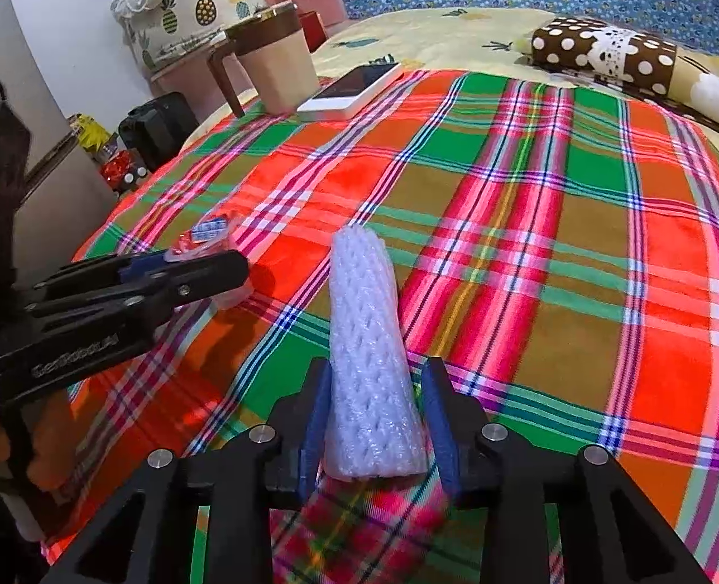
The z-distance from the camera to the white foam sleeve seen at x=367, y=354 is 11 cm.
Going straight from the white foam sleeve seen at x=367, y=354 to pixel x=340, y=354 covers 1 cm.
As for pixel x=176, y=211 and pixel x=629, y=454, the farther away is pixel x=176, y=211.
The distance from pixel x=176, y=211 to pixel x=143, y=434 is 21 cm.
